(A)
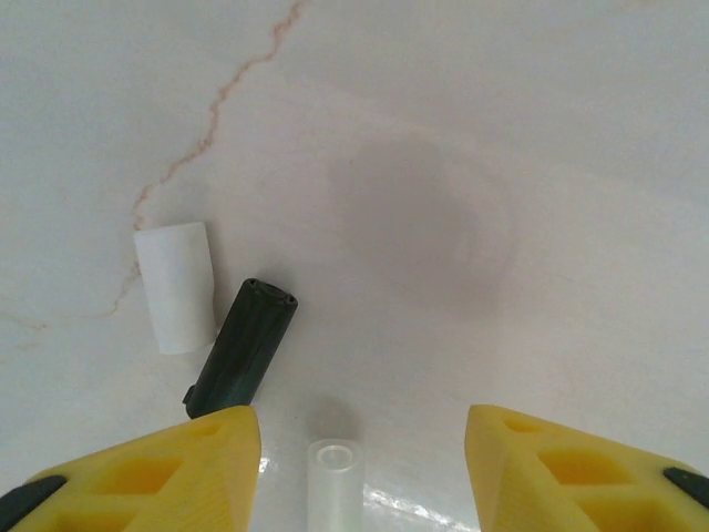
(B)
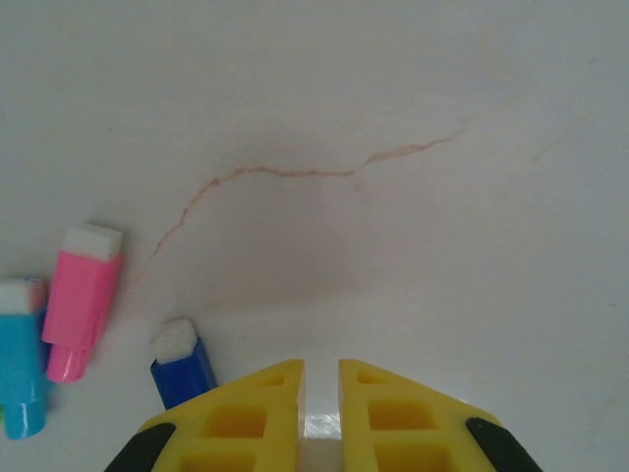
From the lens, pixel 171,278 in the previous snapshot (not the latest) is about 10.4 centimeters away.
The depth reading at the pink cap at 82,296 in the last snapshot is 9.6 centimeters.
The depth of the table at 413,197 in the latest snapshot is 11.3 centimeters.
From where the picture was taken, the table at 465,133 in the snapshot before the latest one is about 10.7 centimeters away.
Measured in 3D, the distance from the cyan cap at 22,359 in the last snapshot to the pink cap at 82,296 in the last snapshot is 2.3 centimeters.
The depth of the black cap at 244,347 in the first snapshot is 10.6 centimeters.
